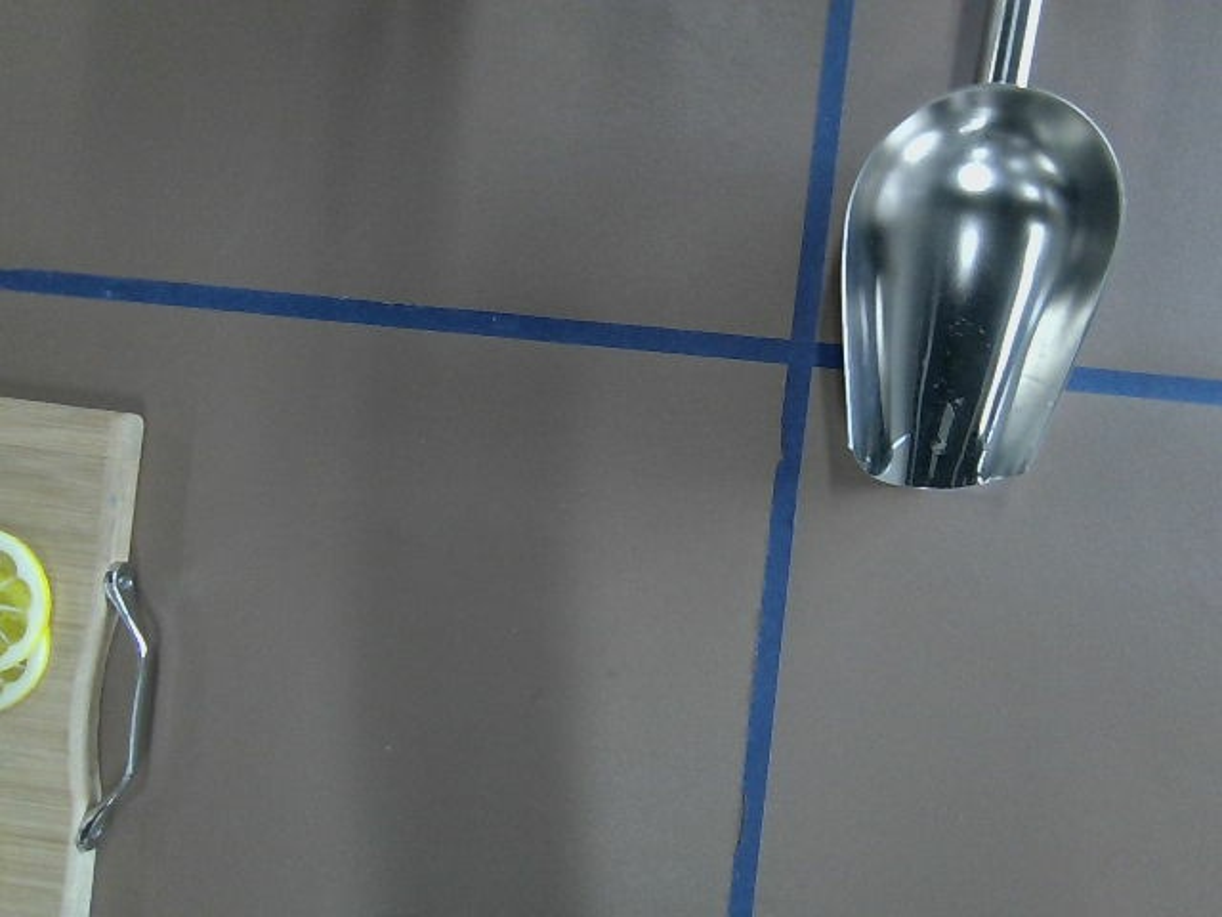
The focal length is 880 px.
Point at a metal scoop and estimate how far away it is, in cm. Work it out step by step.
Location: (982, 228)
Endpoints: (899, 484), (1027, 81)
Size in pixels = √((1027 − 899)² + (484 − 81)²) = 423 px
True size ≈ 15.2 cm
Depth = focal length × true size ÷ size in pixels = 880 × 15.2 ÷ 423 = 31.6 cm
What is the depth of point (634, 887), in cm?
35.9
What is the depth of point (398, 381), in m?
0.361
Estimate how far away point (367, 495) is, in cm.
36.2
